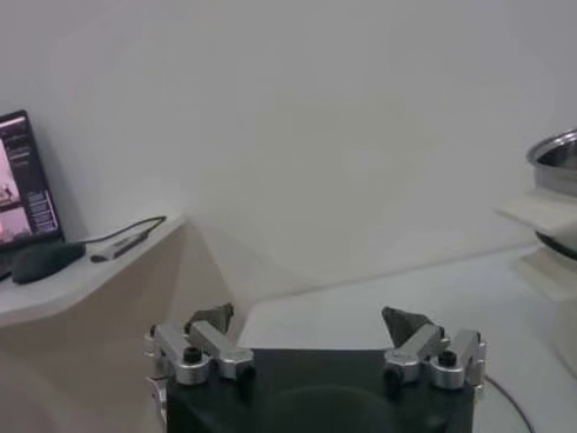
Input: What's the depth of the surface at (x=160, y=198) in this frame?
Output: 73.4cm
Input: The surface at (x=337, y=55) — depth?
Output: 63.4cm
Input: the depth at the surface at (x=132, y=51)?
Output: 68.2cm
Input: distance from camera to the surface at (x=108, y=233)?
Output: 76.2cm
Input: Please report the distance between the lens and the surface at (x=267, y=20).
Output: 63.9cm
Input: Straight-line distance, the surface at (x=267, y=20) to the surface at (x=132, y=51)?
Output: 24.5cm
